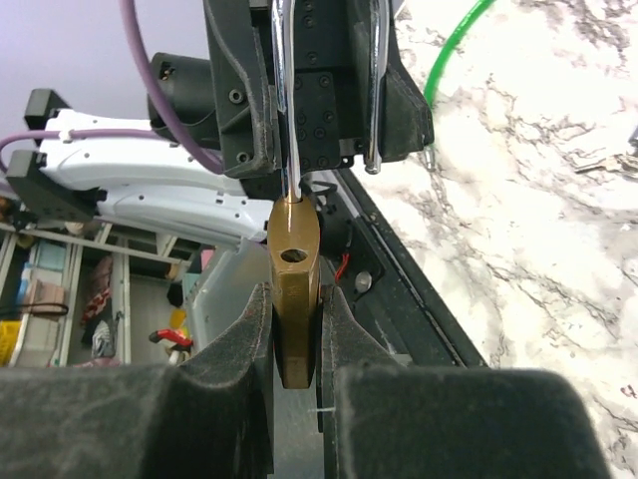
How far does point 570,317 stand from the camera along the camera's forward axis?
344 mm

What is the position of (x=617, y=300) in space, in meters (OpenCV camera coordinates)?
(0.245, 0.049, 0.320)

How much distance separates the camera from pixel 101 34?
55.7 cm

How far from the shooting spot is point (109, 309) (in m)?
2.458

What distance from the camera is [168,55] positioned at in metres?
0.258

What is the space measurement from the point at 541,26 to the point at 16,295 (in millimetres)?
2502

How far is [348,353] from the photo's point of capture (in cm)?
8.3

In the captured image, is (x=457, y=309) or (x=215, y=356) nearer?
(x=215, y=356)

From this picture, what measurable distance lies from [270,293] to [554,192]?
0.354 m

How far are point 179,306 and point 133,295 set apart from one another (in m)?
0.359

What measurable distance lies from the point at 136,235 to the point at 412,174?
8.618ft

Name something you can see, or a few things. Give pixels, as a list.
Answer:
- key [429,152]

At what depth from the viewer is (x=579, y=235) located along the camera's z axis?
0.352 meters

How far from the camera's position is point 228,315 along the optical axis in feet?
2.790

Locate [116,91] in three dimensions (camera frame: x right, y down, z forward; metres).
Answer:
(-0.328, -0.240, 0.615)

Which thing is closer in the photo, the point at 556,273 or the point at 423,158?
the point at 556,273

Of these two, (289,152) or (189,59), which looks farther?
(189,59)

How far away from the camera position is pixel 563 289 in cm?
35.3
